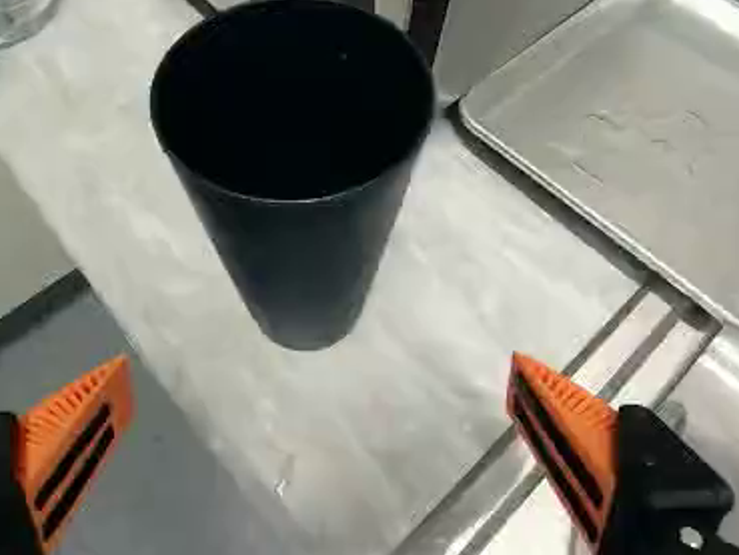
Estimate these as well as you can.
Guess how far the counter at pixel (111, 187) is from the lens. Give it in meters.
0.318

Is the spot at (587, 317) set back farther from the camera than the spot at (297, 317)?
Yes

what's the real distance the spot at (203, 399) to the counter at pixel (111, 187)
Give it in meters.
0.167

